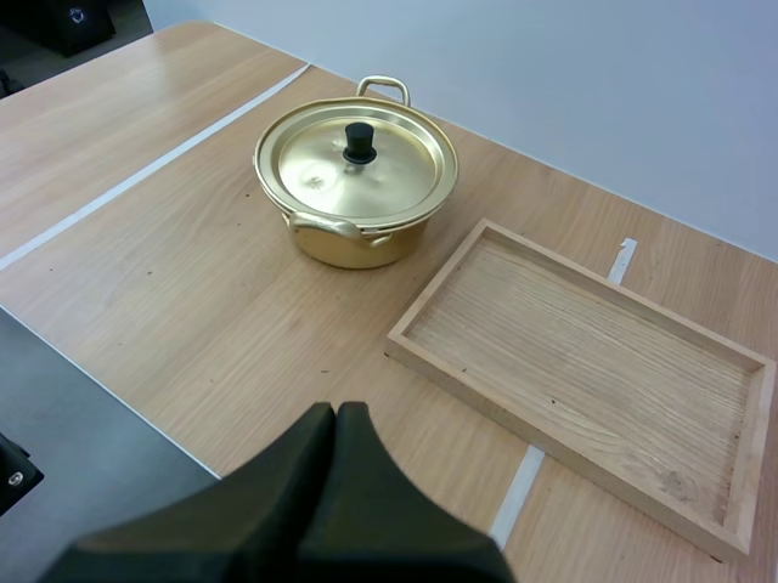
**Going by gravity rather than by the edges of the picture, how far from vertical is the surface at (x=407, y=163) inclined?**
77 deg

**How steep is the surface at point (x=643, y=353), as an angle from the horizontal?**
0 deg

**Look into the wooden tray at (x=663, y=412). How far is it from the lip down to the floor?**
0.6 inches

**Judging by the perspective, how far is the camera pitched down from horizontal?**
53 deg

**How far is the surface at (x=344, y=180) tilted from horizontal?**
11 deg

